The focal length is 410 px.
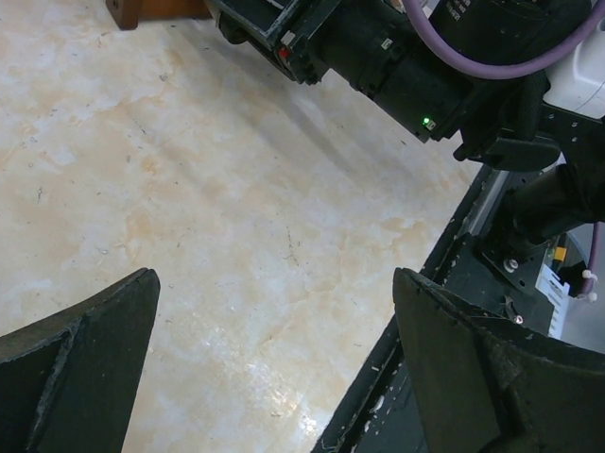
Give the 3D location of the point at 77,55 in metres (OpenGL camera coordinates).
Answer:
(-0.168, 0.128, -0.291)

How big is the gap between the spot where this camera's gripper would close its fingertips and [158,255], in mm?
136

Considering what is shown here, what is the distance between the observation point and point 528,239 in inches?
16.83

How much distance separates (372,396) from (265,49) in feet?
0.869

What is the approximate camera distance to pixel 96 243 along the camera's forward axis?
24.1 centimetres

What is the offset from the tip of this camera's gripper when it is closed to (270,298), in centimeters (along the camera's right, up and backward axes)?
(-1.2, -3.1, -13.3)

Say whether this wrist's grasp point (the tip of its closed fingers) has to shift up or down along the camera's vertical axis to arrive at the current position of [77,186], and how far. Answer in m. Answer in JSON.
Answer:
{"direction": "up", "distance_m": 0.045}

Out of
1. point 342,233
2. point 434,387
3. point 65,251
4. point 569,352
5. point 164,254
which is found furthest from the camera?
point 342,233

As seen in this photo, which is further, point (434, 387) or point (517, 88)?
point (517, 88)

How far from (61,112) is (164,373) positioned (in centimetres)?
18.7

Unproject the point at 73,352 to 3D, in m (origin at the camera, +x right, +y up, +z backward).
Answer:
(-0.050, -0.027, -0.085)

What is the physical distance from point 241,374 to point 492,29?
24.5cm

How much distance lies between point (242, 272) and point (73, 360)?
0.195m

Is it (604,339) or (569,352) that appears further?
(604,339)

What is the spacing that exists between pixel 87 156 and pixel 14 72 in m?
0.078

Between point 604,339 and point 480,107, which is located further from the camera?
point 604,339

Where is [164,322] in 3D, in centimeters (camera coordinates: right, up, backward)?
(-8.4, -5.8, -24.1)

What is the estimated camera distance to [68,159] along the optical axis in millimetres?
255

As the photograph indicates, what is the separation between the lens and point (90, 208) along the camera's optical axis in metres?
0.248

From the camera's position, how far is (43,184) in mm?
240

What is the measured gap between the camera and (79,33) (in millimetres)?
300

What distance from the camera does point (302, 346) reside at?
27.7 centimetres

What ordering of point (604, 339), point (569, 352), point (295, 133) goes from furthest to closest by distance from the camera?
point (604, 339)
point (295, 133)
point (569, 352)

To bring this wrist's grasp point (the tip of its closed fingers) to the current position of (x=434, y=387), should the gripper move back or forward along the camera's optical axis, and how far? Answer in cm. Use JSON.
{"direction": "back", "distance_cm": 3.5}

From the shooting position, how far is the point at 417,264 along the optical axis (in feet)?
1.194

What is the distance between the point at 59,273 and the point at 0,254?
3.2cm

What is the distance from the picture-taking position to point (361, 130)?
409mm
